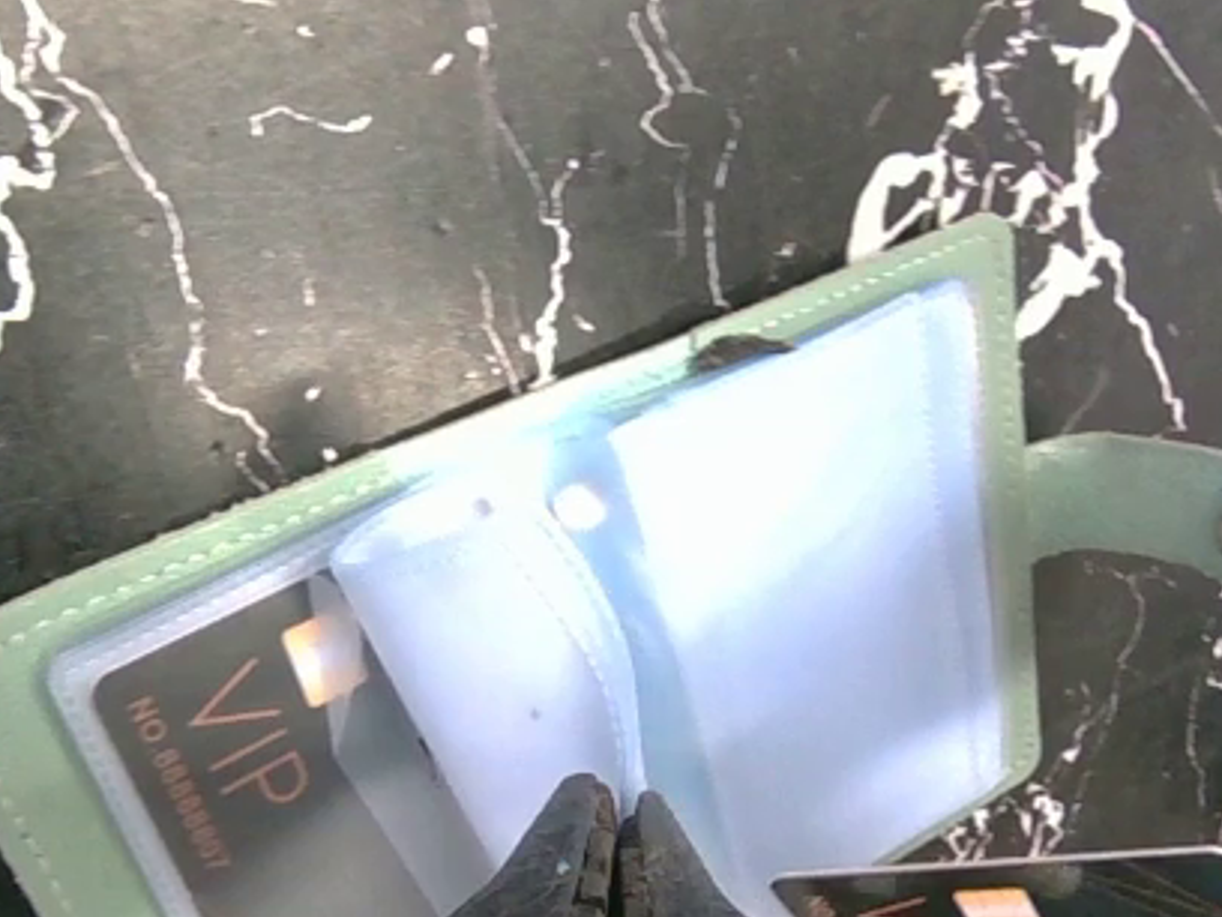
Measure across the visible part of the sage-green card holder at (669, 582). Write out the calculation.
Actual size: about 17.9 cm
Edges: (33, 899), (1191, 447)
Apparent size = sqrt((1191 - 33)^2 + (899 - 447)^2) = 1243 px
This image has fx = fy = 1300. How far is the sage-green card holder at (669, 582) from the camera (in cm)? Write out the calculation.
Distance from the camera = focal length * actual size / apparent size = 1300 * 17.9 / 1243 = 18.7 cm
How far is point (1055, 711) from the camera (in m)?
0.25
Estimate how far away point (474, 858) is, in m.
0.18
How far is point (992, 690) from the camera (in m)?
0.22
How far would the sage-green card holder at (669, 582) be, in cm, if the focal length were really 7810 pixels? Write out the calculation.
Distance from the camera = focal length * actual size / apparent size = 7810 * 17.9 / 1243 = 112.5 cm
